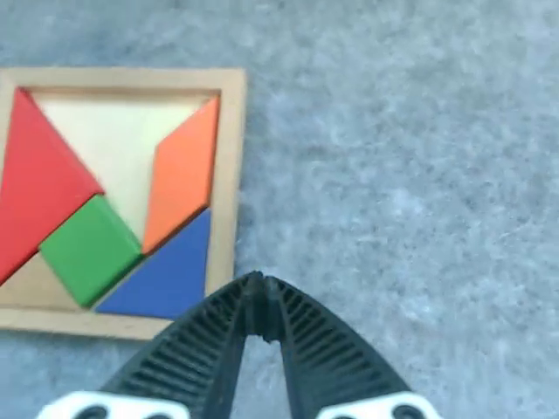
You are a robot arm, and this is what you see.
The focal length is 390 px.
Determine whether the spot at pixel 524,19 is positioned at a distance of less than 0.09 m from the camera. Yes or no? No
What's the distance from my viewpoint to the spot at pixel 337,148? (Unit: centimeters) 17.8 cm
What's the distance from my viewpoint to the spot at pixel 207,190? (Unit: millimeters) 172 mm
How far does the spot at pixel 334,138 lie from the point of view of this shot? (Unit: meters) 0.179 m
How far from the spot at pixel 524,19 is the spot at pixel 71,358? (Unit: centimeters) 25.5 cm
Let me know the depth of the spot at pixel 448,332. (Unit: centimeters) 16.2 cm
